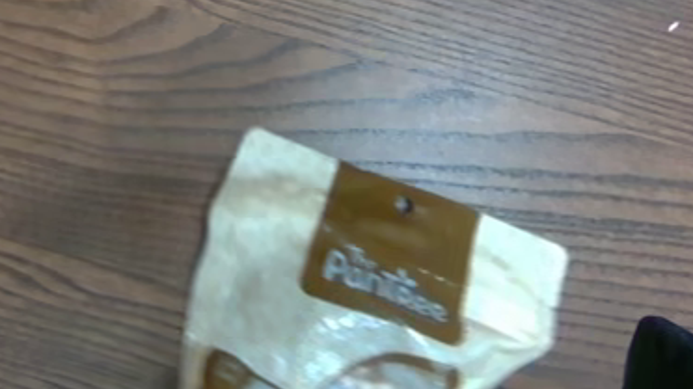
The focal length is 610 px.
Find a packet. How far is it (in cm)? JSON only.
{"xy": [373, 304], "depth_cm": 26.9}
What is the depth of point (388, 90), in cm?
28.5
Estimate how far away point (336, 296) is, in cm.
27.1
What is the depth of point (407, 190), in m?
0.281
